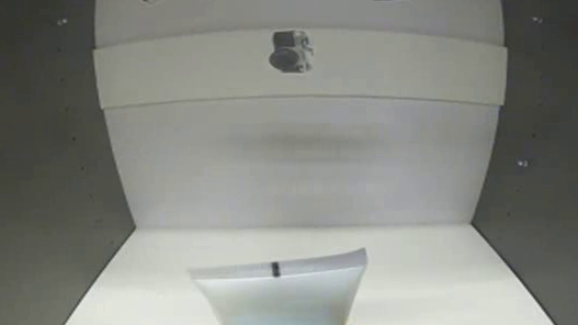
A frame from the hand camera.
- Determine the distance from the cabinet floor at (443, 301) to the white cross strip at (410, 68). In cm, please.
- About 21.9 cm
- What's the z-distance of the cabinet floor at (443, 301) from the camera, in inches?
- About 9.0 in
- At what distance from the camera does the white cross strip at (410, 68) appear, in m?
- About 0.292 m
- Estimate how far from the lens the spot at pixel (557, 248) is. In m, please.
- About 0.201 m
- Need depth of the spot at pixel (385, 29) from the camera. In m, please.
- About 0.283 m
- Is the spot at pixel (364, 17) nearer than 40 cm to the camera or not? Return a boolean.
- True
